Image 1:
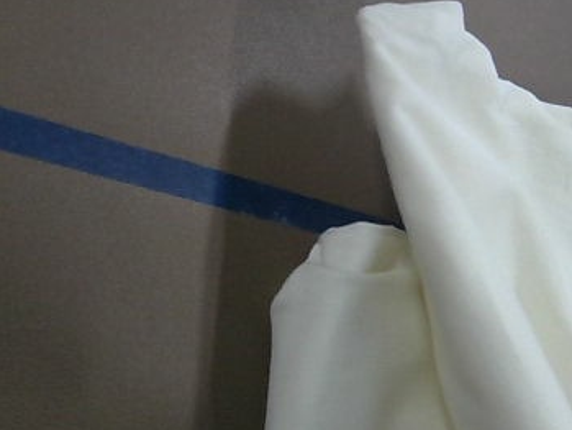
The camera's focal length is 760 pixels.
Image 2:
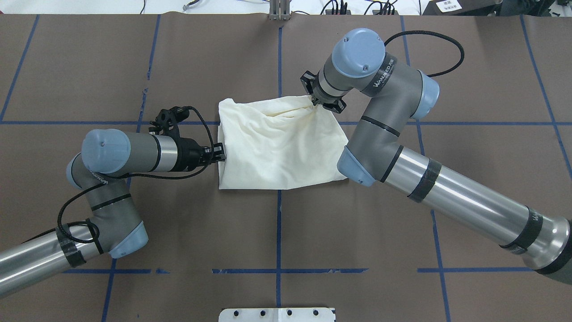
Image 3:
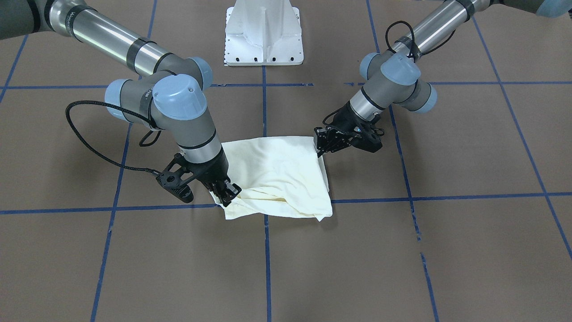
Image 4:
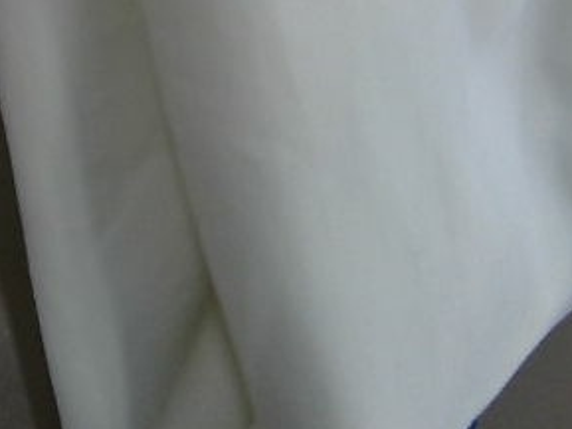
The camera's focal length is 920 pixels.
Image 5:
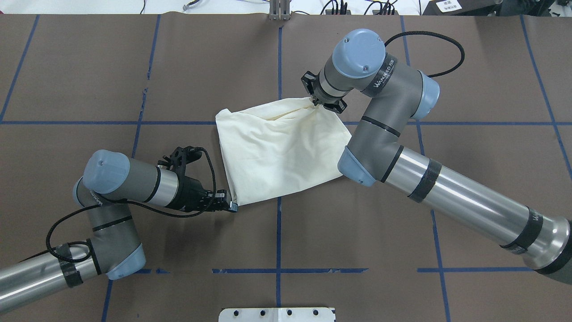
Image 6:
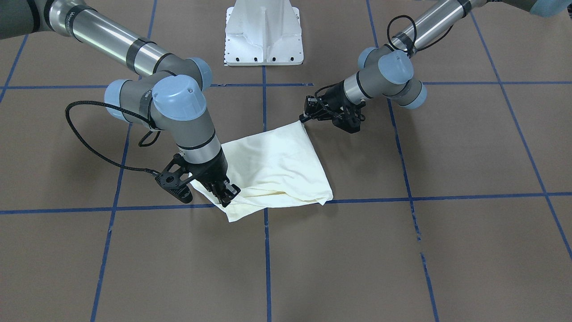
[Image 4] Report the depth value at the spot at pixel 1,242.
151 millimetres

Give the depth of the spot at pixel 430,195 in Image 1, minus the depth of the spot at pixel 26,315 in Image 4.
36 millimetres

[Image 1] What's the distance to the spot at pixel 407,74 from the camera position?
204 millimetres

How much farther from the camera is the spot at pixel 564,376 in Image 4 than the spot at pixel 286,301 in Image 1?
110 millimetres

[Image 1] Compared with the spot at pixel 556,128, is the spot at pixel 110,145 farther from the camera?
Nope

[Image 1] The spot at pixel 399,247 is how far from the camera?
201 millimetres

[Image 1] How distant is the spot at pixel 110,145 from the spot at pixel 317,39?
74 millimetres

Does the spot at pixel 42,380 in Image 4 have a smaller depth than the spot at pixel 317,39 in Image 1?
Yep

